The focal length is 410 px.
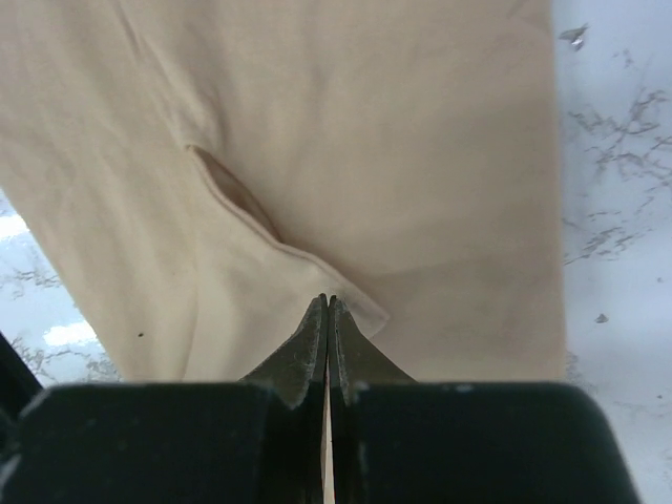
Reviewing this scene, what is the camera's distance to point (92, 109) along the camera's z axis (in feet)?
0.541

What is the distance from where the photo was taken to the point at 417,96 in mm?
147

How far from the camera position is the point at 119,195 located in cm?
18.1

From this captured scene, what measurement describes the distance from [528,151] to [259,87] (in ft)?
0.332

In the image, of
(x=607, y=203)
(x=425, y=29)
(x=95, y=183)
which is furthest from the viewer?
(x=95, y=183)

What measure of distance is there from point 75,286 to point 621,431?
0.288 metres

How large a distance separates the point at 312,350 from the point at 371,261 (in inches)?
3.15

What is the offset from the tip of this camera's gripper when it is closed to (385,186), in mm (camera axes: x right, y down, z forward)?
(22, -47, 11)

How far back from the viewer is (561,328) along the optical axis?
0.175m

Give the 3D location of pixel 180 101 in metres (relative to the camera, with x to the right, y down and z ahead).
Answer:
(-0.055, -0.054, 0.146)

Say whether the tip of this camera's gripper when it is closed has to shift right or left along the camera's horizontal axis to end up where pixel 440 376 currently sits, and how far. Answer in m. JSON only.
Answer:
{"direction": "right", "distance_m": 0.051}

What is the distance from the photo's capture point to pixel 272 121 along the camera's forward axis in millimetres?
152

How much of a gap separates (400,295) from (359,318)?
2.0 cm

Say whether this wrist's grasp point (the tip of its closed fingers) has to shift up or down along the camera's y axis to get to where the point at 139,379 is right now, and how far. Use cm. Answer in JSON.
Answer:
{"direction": "down", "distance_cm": 4.9}

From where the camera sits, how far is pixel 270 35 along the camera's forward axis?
142mm

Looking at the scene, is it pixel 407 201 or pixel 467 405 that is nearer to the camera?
pixel 467 405

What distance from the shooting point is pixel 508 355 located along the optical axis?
0.595 feet

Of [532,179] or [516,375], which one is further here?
[516,375]

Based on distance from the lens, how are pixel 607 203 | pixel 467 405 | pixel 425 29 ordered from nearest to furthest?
pixel 467 405
pixel 425 29
pixel 607 203

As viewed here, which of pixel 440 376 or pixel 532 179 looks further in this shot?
pixel 440 376

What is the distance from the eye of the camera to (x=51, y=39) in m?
0.154

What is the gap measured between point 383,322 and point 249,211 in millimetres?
74

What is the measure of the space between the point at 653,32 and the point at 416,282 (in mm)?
116

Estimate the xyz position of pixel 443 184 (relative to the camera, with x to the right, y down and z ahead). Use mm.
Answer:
(42, -26, 158)

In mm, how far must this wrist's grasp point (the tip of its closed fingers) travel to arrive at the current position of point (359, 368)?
64

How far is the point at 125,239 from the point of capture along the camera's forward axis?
0.628ft

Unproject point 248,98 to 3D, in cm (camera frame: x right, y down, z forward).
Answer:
(-3.1, -5.7, 14.9)
